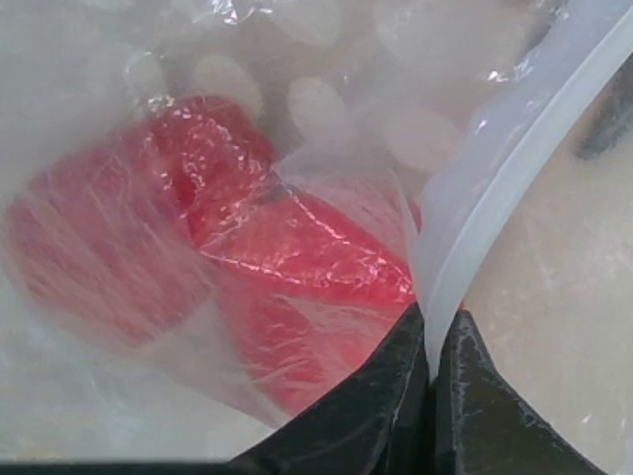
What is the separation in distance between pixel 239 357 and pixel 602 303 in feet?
0.53

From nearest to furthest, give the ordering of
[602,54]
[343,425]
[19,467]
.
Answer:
[19,467]
[343,425]
[602,54]

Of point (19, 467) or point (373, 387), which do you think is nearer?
point (19, 467)

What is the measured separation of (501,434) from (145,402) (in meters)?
0.28

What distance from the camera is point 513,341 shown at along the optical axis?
33.4cm

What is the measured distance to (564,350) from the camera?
0.34 m

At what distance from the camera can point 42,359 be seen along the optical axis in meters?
0.35

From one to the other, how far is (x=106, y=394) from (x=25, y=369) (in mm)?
34

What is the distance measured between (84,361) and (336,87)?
0.511 feet

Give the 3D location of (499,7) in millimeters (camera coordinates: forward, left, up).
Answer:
(307, -77, 98)

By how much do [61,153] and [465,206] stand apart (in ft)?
0.76

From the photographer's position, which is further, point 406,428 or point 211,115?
point 211,115

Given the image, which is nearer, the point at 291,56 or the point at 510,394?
the point at 510,394

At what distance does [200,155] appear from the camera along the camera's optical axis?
1.020ft

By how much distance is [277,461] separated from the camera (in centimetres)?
7.8

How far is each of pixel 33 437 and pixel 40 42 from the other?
166 mm

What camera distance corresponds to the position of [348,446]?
3.22 inches

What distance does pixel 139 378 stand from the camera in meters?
0.34

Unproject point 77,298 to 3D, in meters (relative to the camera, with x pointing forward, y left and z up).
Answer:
(0.332, 0.094, -0.024)

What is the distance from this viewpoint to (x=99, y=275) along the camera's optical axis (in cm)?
32.6

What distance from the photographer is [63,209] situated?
1.065ft

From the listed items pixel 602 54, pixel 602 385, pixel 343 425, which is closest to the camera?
pixel 343 425

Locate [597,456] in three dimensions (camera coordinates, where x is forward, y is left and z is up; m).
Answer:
(0.346, -0.134, -0.106)
